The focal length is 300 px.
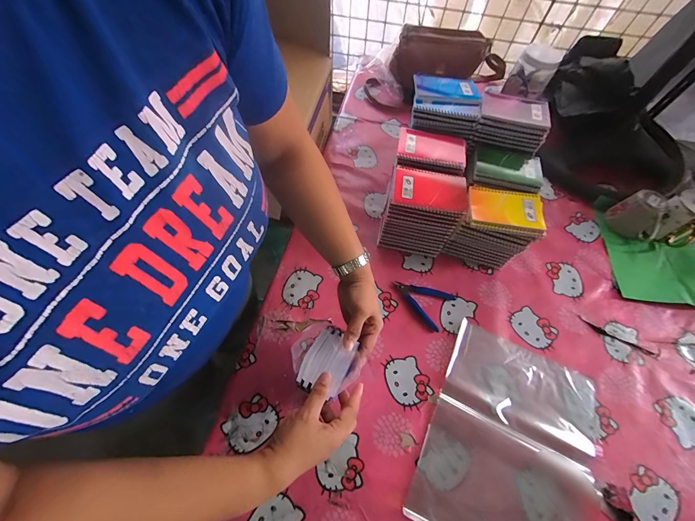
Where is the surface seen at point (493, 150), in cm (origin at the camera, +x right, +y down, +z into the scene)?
(30.7, -23.3, 63.6)

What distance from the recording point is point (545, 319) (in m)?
0.599

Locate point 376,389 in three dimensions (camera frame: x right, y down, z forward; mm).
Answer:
(51, 227, 529)

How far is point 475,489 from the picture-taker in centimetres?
46.3

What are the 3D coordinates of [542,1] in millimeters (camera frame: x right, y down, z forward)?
(522, -694, 808)

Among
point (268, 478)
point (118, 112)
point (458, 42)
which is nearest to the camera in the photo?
point (118, 112)

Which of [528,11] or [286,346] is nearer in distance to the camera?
[286,346]

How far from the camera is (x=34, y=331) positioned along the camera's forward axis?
0.154m

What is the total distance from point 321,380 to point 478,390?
309mm

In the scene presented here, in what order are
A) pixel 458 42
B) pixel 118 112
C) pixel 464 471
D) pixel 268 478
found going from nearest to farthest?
1. pixel 118 112
2. pixel 268 478
3. pixel 464 471
4. pixel 458 42

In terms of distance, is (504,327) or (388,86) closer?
(504,327)

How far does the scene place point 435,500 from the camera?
452 mm

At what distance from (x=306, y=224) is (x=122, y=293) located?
0.278 m

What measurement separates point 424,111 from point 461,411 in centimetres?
57.6

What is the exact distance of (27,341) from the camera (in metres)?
0.152

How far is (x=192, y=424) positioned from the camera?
667 mm

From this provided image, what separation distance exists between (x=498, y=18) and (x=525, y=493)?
1.134 meters

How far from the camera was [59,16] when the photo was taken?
139 mm

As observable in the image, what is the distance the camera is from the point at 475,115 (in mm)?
602

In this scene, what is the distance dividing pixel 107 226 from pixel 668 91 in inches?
53.62

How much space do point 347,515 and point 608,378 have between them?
0.510 m

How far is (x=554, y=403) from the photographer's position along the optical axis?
0.526m

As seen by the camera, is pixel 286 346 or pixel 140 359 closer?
pixel 140 359
